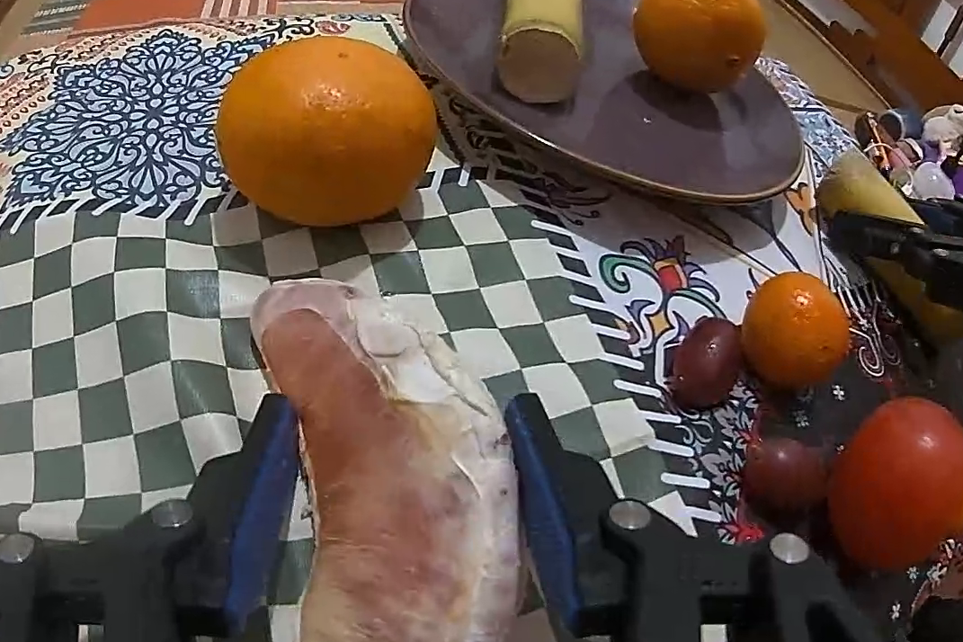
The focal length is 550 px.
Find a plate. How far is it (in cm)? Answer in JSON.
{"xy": [673, 140], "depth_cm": 20.8}
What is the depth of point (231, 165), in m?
0.141
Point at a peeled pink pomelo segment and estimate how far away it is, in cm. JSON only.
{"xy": [413, 545], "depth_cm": 9.2}
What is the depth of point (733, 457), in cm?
12.8
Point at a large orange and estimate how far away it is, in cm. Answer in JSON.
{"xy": [327, 131], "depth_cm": 13.4}
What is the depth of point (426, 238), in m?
0.167
